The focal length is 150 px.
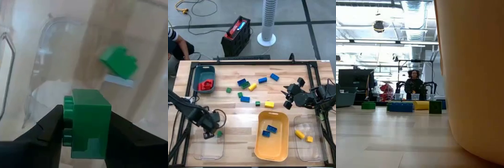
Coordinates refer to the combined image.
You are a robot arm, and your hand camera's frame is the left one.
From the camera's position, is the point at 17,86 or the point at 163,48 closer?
the point at 17,86

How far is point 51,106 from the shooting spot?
206 mm

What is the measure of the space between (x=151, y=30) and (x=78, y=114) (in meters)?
0.172

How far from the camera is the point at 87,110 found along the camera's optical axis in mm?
78

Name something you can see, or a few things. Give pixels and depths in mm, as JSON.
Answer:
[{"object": "green block", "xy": [88, 122], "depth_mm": 79}]

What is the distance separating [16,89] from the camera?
0.189 metres

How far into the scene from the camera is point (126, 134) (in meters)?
0.066

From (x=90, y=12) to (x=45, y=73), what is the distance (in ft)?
0.299

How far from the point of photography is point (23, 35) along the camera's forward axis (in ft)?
0.569

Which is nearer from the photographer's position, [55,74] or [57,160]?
[57,160]

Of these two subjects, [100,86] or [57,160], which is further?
[100,86]

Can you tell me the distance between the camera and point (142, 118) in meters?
0.237

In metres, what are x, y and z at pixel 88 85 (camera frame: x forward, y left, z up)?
(0.206, -0.005, -0.002)

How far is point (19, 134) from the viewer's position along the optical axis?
0.208 m

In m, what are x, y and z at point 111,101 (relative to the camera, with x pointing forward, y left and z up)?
(0.219, -0.038, -0.025)

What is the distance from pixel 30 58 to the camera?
182 millimetres

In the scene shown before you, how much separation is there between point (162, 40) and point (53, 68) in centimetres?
14.4

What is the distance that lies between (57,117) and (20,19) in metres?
0.142
